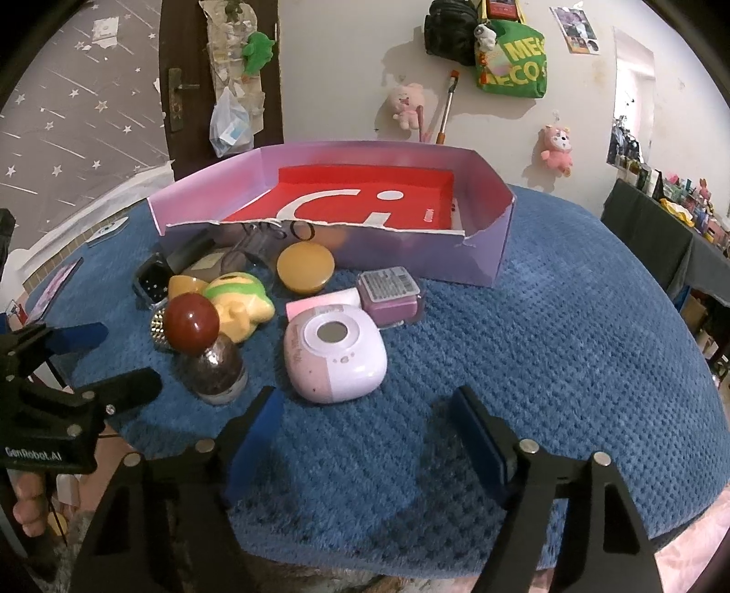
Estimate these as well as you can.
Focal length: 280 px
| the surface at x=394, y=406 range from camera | 122 mm |
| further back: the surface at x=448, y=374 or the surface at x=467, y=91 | the surface at x=467, y=91 |
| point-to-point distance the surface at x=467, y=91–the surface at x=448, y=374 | 1398 mm |
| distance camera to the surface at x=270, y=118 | 1131 mm |
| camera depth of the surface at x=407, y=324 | 160 mm |
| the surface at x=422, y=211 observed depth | 283 mm |
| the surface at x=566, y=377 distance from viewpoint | 125 mm |
